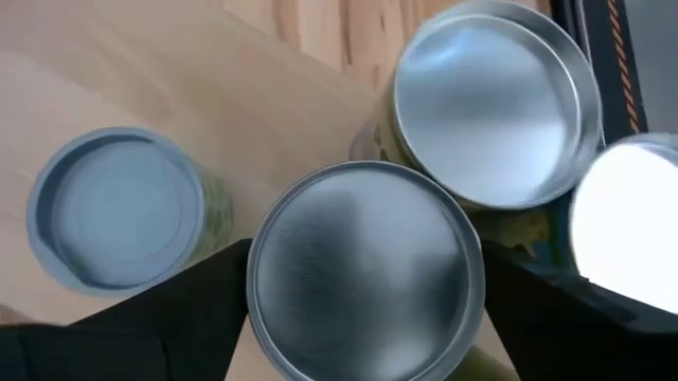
Along the camera's left-right direction, which way would the silver-topped can near 366,270 have to move to get farther from the blue-grey-topped can near 114,210: right or left?
right

If the arm jogs its gripper a bit to the left in the camera image, does that move it toward or away from the blue-grey-topped can near 114,210?
toward

Someone says the silver-topped can near 366,270 is farther from the camera than the blue-grey-topped can near 114,210. Are they right?
no

At a constant speed, which of the silver-topped can near 366,270 or the blue-grey-topped can near 114,210 would the camera reach sooner if heading straight for it?
the silver-topped can

Does a band rising from the image's bottom edge touch the blue-grey-topped can near 114,210 before it touches the silver-topped can near 366,270?
no

